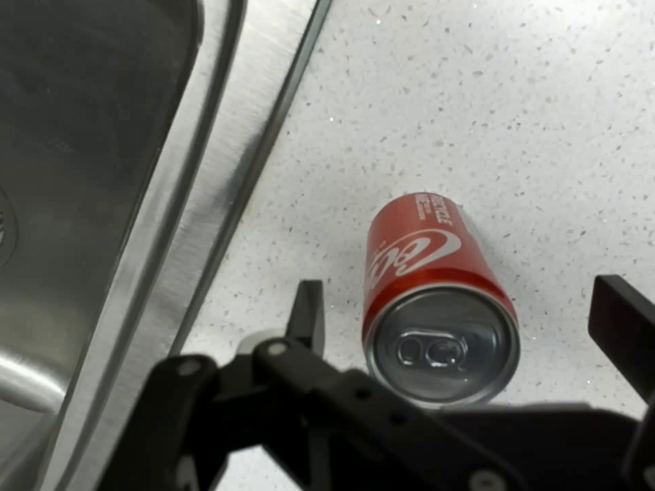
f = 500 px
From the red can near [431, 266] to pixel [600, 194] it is 5.4 inches.
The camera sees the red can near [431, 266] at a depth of 7.0 inches.
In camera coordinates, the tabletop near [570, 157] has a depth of 9.8 inches.
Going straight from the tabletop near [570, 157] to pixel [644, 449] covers 8.2 inches.
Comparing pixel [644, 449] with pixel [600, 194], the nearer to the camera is pixel [644, 449].
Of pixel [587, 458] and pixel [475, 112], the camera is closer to pixel [587, 458].
